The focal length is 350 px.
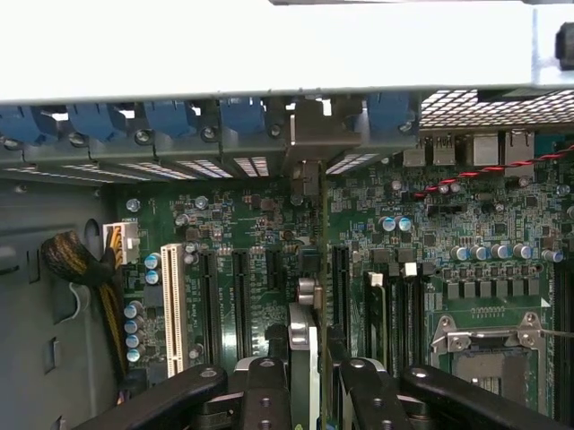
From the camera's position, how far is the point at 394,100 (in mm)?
97

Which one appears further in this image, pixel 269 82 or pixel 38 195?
pixel 38 195

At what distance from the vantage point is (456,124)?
182 millimetres

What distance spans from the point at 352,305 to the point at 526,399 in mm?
131

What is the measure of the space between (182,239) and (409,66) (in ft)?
0.582

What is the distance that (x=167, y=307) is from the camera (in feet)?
0.672

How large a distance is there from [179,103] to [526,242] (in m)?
0.228

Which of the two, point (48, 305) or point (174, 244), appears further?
point (174, 244)

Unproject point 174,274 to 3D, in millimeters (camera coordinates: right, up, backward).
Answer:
(-65, -32, -205)

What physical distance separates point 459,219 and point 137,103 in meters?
0.197

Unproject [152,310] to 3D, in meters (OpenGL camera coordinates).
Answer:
(-0.083, -0.057, -0.218)

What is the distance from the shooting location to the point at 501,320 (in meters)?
0.225

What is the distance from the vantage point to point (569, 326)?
0.225m

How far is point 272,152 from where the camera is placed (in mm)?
114

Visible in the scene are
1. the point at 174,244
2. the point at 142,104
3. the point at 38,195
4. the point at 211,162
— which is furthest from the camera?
the point at 174,244

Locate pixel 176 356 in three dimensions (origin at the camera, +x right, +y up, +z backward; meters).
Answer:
(-0.065, -0.081, -0.207)

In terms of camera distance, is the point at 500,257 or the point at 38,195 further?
the point at 500,257

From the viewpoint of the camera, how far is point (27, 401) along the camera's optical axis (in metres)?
0.145

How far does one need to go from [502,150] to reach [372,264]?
0.097 metres

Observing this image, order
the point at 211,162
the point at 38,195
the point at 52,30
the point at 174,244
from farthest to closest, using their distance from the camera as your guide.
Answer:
the point at 174,244, the point at 38,195, the point at 211,162, the point at 52,30

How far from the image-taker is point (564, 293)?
0.732ft

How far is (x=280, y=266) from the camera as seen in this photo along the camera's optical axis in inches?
8.34

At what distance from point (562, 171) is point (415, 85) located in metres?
0.216
